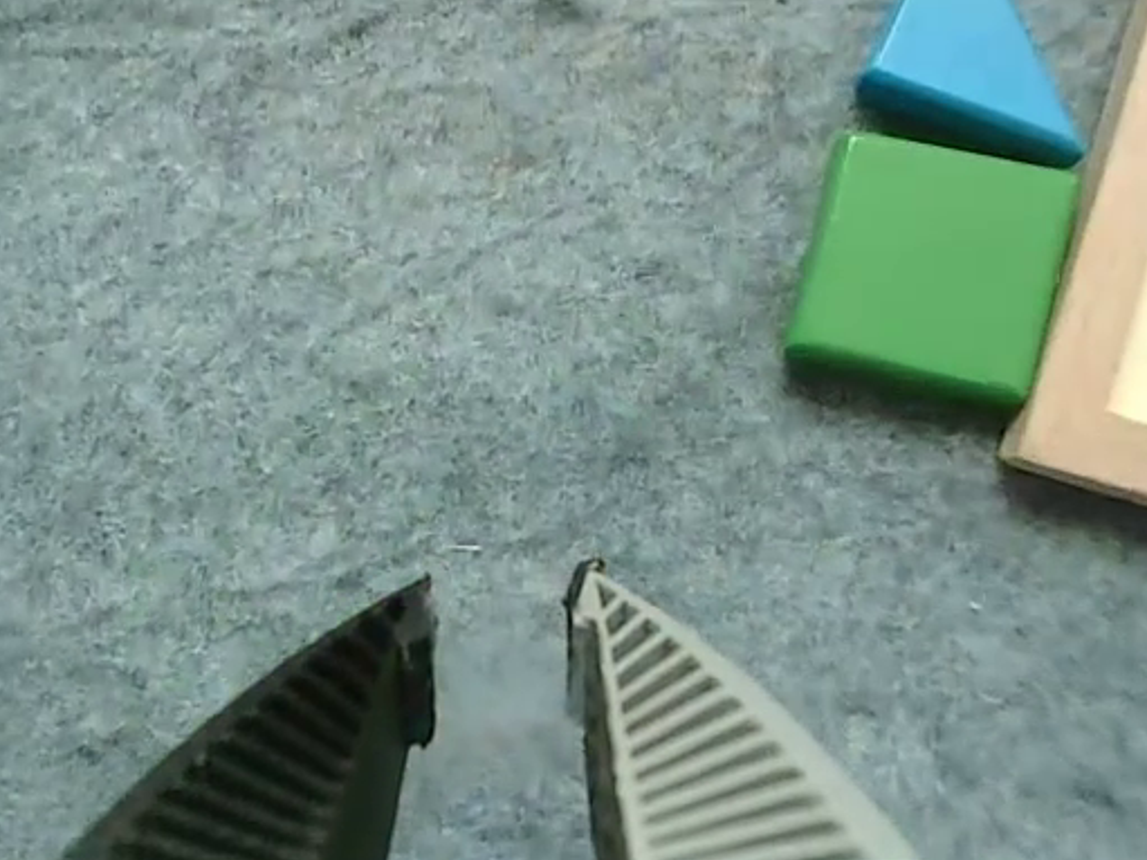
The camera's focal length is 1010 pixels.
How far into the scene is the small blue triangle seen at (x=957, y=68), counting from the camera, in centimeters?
15.3 cm
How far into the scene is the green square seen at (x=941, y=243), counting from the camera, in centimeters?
15.0 cm
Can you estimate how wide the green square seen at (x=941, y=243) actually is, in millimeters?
35 mm
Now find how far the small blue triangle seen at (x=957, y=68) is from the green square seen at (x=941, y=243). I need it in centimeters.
2.7 cm
